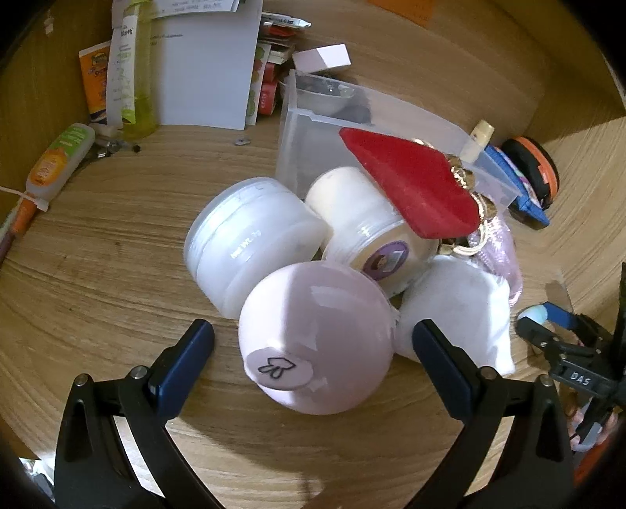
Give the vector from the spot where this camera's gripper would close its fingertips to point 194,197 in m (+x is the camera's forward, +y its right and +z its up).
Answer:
(0.041, -0.095, 0.080)

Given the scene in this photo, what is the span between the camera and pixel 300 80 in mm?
228

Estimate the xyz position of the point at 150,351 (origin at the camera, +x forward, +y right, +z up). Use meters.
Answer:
(0.101, -0.088, -0.052)

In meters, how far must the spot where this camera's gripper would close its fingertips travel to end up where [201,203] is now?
0.120

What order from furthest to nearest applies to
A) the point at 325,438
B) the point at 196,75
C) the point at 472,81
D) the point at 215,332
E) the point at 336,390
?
the point at 472,81, the point at 196,75, the point at 215,332, the point at 325,438, the point at 336,390

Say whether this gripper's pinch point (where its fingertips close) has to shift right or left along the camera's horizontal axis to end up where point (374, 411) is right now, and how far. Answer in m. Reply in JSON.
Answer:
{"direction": "right", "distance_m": 0.034}

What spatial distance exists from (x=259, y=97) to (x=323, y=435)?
326 mm

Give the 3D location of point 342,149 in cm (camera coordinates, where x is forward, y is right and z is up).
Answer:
(15.2, 2.0, 7.1)

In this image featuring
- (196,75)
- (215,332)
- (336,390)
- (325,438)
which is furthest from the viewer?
(196,75)

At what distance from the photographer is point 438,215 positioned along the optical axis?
0.325ft

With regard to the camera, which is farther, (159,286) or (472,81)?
(472,81)

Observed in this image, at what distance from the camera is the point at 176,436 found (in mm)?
78

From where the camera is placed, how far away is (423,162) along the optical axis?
0.394 ft

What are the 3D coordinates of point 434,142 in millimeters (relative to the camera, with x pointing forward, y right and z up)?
(299, 182, 167)

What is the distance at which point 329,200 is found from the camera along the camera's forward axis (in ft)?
0.424

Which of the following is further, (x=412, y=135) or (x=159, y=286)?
(x=412, y=135)

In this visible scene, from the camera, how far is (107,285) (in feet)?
0.369

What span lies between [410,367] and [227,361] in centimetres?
10.6

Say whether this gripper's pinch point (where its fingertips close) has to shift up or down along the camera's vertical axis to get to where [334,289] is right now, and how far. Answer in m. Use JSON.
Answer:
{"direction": "up", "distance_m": 0.023}

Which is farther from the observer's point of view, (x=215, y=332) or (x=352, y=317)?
(x=215, y=332)

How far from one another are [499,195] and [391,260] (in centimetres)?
17.7

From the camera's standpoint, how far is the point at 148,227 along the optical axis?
14.5 centimetres

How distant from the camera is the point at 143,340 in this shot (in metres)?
0.103

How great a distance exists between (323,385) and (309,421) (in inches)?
1.88

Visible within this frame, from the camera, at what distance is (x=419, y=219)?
0.093 metres

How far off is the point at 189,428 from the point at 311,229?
0.115 m

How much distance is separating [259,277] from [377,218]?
0.060m
